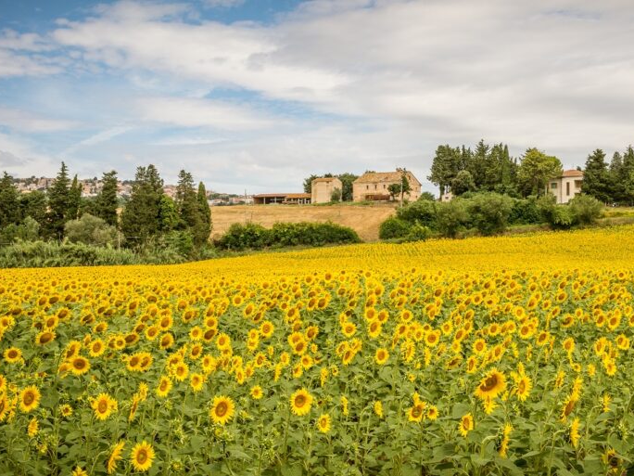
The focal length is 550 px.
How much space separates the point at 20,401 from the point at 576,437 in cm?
350

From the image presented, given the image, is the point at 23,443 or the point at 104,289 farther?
the point at 104,289

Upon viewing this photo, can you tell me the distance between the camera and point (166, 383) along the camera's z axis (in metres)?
4.19

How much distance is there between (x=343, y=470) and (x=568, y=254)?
33560 mm

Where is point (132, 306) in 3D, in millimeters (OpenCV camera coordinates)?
(-2217, 832, 6926)

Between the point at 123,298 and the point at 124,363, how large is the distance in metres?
2.34

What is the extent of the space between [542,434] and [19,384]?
3.99 metres

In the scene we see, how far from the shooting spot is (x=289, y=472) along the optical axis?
11.2 feet

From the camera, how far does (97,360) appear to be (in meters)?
5.54

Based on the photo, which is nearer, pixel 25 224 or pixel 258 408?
pixel 258 408

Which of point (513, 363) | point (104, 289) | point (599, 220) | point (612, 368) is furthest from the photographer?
point (599, 220)

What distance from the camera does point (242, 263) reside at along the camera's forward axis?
101ft

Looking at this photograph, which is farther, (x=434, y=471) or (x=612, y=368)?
(x=612, y=368)

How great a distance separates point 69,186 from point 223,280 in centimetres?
6463

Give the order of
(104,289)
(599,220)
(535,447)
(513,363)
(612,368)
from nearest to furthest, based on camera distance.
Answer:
(535,447) < (612,368) < (513,363) < (104,289) < (599,220)

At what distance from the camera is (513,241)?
41.7m

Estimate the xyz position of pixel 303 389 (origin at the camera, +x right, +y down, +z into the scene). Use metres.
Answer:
(-0.09, 1.08, 3.94)

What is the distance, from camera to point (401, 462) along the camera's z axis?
11.5ft

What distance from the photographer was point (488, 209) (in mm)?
52210

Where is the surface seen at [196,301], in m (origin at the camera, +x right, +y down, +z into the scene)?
(-1.67, 0.89, 7.92)

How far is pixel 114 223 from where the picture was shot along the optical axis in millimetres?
65904

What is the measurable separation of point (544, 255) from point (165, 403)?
31700mm

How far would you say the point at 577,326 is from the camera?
7129 millimetres
